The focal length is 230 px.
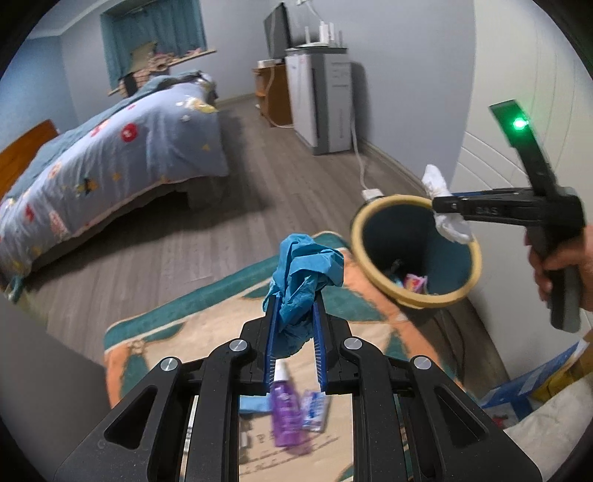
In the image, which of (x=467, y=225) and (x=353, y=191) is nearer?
(x=467, y=225)

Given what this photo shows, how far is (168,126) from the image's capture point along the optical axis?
0.630 m

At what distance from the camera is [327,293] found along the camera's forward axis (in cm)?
34.3

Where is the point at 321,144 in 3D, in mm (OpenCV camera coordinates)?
(130, -534, 1134)

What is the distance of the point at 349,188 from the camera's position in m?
0.935

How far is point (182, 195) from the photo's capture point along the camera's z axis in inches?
40.67

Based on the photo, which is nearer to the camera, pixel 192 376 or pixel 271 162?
pixel 192 376

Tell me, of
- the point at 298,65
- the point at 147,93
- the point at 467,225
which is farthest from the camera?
the point at 298,65

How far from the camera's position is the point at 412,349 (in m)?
0.263

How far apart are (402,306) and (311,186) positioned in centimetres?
74.1

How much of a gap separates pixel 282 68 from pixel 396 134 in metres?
0.998

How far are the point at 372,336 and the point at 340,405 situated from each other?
0.348 feet

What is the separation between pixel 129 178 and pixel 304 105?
3.003ft

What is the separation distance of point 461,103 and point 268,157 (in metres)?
0.997

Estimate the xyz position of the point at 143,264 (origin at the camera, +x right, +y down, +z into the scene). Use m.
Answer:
(-0.605, 0.076, 0.748)

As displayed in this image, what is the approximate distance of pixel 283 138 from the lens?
1386 millimetres

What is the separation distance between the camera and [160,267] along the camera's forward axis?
73.0 centimetres

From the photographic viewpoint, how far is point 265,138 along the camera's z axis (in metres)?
1.423

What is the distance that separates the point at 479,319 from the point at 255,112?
7.899ft

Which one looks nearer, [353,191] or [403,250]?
[403,250]

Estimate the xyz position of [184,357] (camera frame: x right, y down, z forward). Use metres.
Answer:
(-0.174, 0.175, 0.291)

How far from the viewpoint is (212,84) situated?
48.65 inches

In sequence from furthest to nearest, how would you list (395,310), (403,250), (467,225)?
(403,250), (395,310), (467,225)
